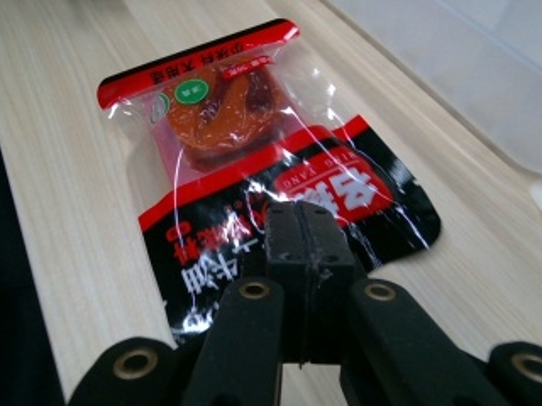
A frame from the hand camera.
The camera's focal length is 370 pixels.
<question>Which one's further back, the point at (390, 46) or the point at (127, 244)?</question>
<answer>point at (390, 46)</answer>
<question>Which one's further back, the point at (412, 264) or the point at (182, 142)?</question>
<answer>point at (182, 142)</answer>
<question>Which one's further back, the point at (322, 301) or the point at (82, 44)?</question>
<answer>point at (82, 44)</answer>
